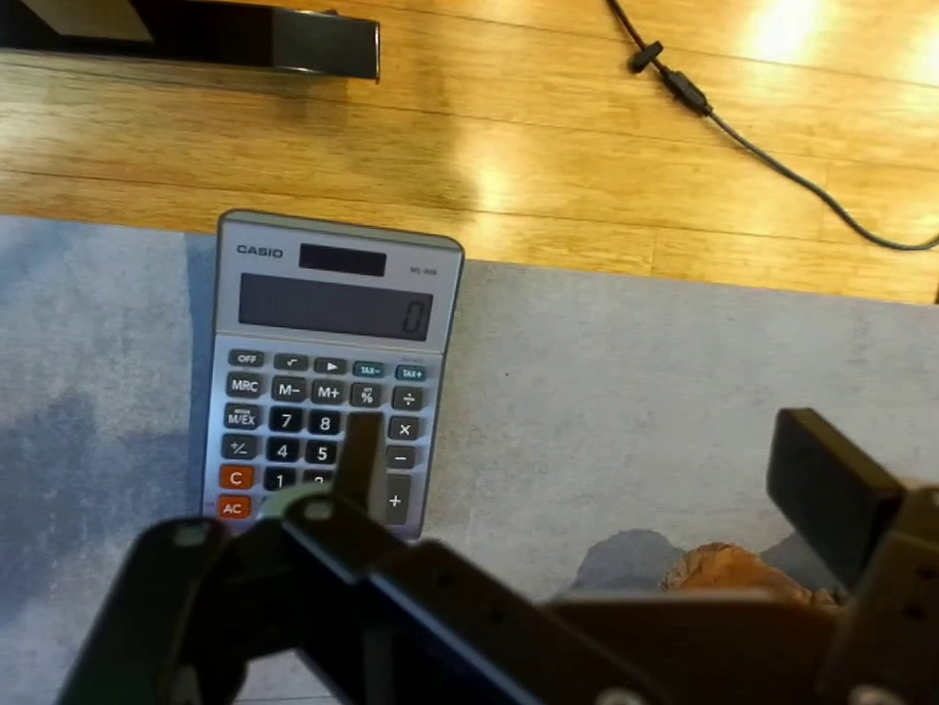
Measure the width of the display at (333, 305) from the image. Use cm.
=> Roughly 2.2 cm.
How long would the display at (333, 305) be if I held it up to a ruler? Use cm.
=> Maybe 8.2 cm.
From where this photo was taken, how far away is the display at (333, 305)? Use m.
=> Roughly 0.310 m from the viewpoint.
